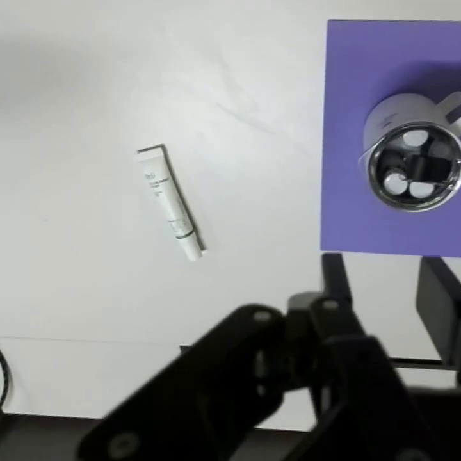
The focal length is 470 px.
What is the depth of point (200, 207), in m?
0.560
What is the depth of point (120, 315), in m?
0.661
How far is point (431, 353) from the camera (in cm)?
65.1
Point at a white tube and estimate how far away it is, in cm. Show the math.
Position in the image: (168, 204)
Edge pixels: (149, 147), (197, 259)
Size in pixels = sqrt((197 - 149)**2 + (259 - 147)**2) = 122 px
Physical size ~ 14.4 cm
Distance = focal length * physical size / size in pixels = 470 * 14.4 / 122 = 55.5 cm
